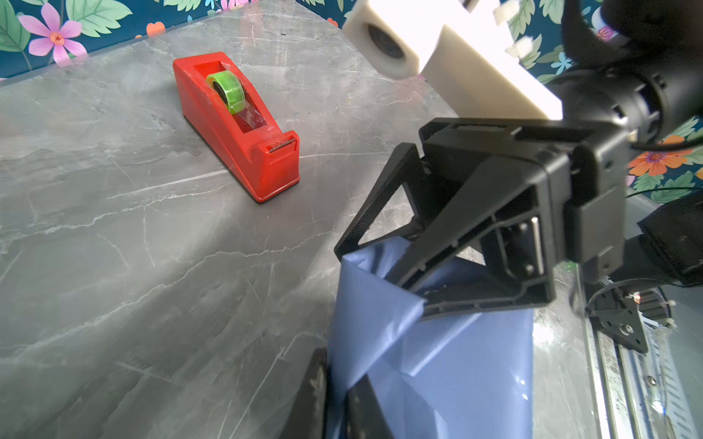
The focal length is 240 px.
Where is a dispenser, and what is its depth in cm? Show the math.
Location: (235, 125)
Endpoints: (208, 144), (262, 100)
Apparent size = sqrt((262 - 208)^2 + (144 - 100)^2) = 70 px
Physical size ≈ 7.7 cm
Depth = focal length * physical size / apparent size = 240 * 7.7 / 70 = 26.4 cm
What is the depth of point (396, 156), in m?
0.152
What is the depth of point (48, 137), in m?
0.245
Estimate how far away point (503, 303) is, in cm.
11.0
